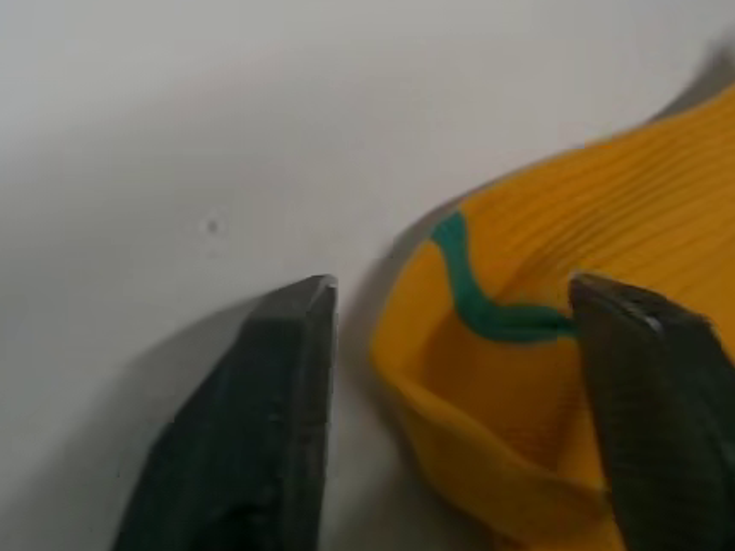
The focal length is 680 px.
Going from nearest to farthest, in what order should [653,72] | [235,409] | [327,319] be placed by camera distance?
[235,409]
[327,319]
[653,72]

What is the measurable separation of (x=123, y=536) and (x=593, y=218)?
102 millimetres

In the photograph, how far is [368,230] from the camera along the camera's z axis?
0.123 meters

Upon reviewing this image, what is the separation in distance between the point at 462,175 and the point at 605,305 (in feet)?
0.196

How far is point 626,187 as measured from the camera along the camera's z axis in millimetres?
136

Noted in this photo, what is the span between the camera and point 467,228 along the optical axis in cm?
11.6

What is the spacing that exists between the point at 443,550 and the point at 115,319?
5.9 cm

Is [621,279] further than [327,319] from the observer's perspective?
Yes

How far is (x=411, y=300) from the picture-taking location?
4.22 inches

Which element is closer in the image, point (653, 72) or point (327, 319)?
point (327, 319)

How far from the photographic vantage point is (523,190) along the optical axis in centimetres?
12.5

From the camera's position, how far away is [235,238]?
0.363 feet

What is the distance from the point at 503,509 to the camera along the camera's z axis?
0.095 metres

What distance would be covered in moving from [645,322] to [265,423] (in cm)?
4.4

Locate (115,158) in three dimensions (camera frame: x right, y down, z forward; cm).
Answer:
(-4.0, -1.9, 10.7)

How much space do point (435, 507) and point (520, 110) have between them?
9.5 centimetres

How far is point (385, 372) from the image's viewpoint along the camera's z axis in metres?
0.103

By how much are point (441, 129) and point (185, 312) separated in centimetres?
6.9

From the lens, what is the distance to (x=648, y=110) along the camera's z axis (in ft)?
0.613

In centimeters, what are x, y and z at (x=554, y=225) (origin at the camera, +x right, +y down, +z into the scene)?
(3.6, -1.0, 12.7)

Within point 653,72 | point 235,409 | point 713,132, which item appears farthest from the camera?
point 653,72

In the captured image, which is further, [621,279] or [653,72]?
[653,72]

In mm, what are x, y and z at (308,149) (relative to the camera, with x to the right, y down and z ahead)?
(-11, -23, 124)
